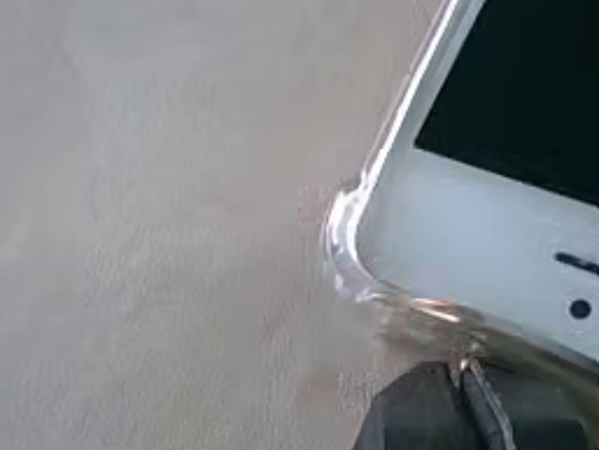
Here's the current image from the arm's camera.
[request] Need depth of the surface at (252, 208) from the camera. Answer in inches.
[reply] 4.6in
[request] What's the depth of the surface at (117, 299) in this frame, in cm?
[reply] 11.7cm
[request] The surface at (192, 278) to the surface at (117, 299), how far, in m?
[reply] 0.010m
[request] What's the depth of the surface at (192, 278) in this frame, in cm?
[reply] 11.5cm
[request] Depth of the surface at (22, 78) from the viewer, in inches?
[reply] 5.5in
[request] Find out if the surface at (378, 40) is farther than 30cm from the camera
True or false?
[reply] false
